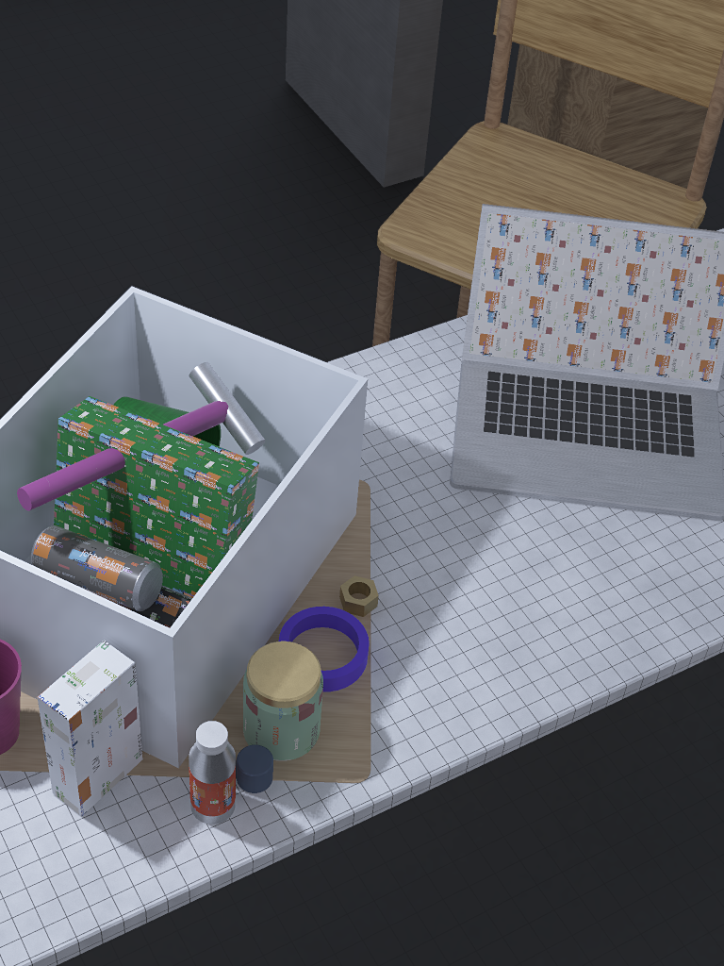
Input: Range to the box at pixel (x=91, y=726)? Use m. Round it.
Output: 1.4m
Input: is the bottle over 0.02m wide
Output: yes
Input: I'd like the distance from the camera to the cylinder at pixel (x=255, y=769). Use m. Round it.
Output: 1.5m
